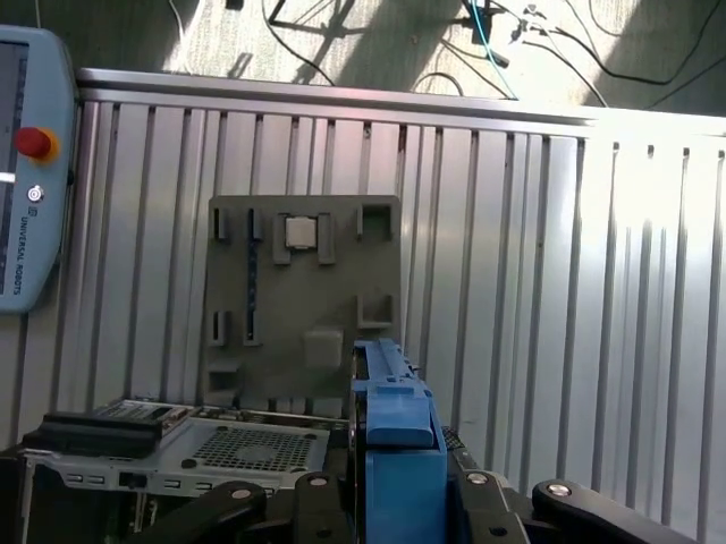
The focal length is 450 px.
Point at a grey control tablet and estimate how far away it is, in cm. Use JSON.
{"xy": [28, 169], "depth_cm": 45.7}
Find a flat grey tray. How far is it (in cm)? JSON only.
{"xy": [301, 295], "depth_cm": 48.1}
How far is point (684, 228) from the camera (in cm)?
50.1
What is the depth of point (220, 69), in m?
1.352
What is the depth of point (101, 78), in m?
0.497
